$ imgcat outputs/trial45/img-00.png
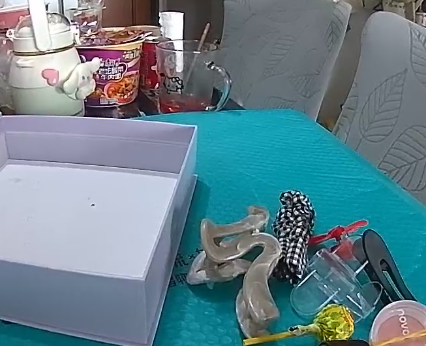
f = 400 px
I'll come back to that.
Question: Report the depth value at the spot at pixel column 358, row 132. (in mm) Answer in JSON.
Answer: {"value_mm": 615}

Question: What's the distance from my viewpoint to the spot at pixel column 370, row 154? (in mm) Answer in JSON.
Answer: {"value_mm": 595}

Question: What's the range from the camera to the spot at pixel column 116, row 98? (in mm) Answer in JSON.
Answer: {"value_mm": 613}

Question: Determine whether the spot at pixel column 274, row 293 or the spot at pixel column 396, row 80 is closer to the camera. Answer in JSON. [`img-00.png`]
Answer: {"value": "spot at pixel column 274, row 293"}

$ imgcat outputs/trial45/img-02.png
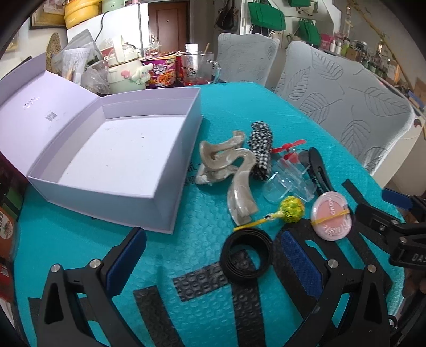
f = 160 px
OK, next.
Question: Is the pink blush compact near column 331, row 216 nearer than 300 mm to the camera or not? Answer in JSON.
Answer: {"value": true}

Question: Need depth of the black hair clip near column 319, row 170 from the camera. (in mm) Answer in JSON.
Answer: {"value_mm": 156}

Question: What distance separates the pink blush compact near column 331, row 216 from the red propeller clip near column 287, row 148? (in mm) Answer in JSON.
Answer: {"value_mm": 104}

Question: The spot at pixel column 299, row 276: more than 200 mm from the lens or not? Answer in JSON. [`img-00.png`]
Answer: {"value": true}

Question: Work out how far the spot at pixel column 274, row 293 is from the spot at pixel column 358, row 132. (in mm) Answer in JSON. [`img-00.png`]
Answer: {"value_mm": 416}

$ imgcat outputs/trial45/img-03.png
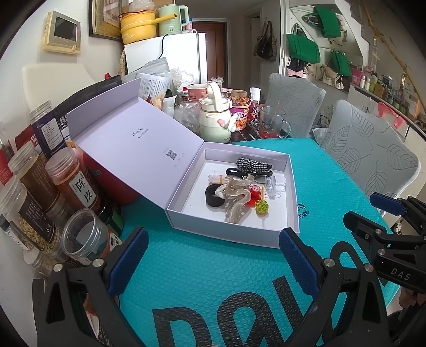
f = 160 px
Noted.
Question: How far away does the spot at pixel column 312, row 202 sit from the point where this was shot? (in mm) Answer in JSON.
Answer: {"value_mm": 325}

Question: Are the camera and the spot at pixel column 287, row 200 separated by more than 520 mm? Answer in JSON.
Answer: {"value": false}

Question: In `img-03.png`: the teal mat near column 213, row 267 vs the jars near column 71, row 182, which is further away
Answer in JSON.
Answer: {"value": "teal mat"}

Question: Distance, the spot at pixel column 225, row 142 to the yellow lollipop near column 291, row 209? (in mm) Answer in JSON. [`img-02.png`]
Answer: {"value_mm": 101}

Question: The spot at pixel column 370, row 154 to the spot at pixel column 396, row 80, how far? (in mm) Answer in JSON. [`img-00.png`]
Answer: {"value_mm": 126}

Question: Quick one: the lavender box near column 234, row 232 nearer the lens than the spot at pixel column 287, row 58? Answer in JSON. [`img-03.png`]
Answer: {"value": true}

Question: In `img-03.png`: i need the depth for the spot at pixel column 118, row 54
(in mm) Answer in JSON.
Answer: {"value_mm": 699}

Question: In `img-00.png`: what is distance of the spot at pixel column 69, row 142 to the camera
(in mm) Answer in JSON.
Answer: {"value_mm": 407}

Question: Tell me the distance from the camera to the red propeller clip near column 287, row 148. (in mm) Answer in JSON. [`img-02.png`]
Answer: {"value_mm": 197}

